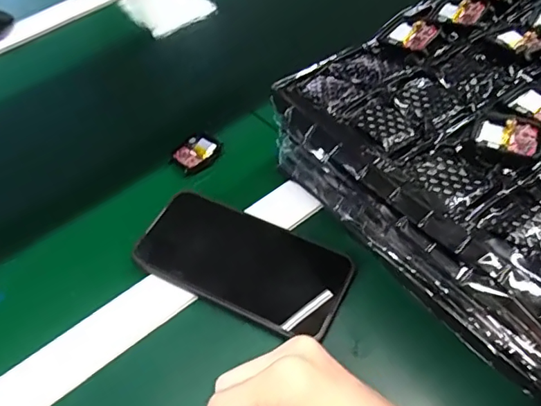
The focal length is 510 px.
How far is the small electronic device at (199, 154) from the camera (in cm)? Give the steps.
Edge pixels: (218, 140), (184, 174)
Actual size parallel to the image plane ≈ 4.4 cm
Size in the image = √((218 − 184)² + (174 − 140)²) = 48 px
Distance from the camera = focal length × actual size / size in the image = 510 × 4.4 / 48 = 46.8 cm
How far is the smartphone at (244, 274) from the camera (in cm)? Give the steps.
Edge pixels: (152, 224), (338, 309)
Actual size parallel to the image plane ≈ 15.8 cm
Size in the image = √((338 − 152)² + (309 − 224)²) = 205 px
Distance from the camera = focal length × actual size / size in the image = 510 × 15.8 / 205 = 39.3 cm
